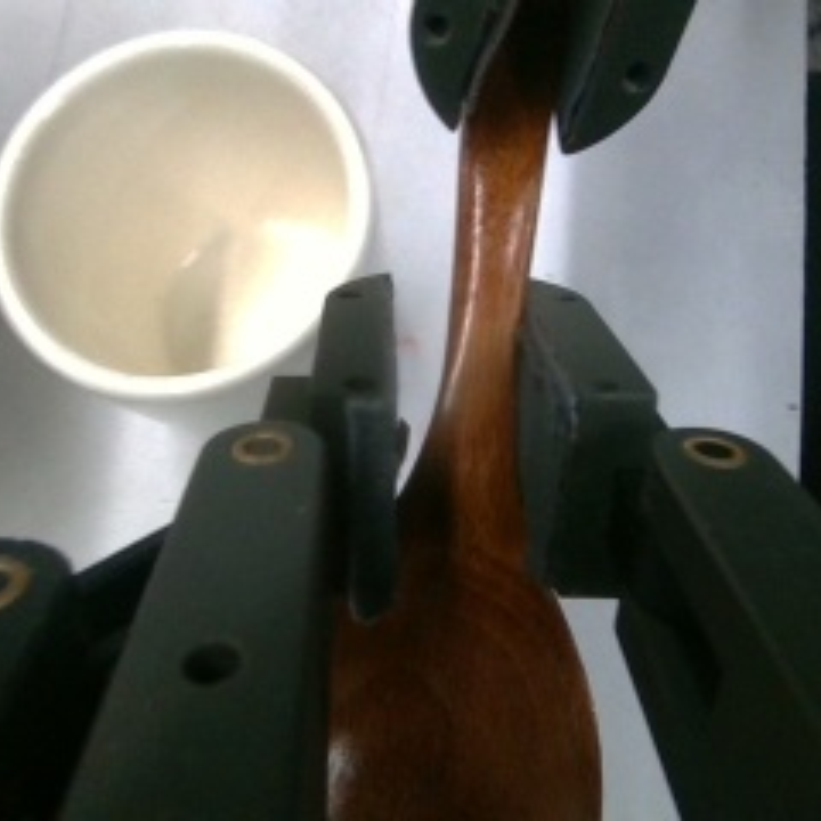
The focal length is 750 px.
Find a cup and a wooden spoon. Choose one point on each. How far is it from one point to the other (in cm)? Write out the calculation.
Cup: pixel (176, 210), depth ≈ 16.5 cm
Wooden spoon: pixel (463, 733), depth ≈ 9.2 cm
Offset across the image ≈ 10.2 cm
Depth offset = 16.5 - 9.2 = 7.3 cm
Distance = √(offset across the image² + depth offset²) = √(10.2² + 7.3²) = 12.5 cm
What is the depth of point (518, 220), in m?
0.10
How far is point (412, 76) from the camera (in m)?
0.20
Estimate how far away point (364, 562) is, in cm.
8.2
